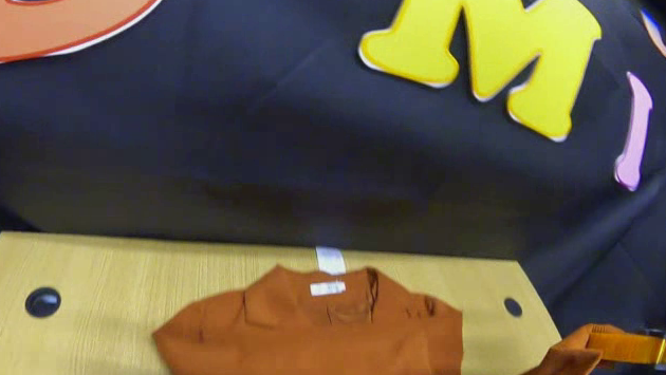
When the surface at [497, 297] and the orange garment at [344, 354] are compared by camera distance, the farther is the surface at [497, 297].
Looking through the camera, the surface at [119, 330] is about 33 cm away.
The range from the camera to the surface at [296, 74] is 32 cm.
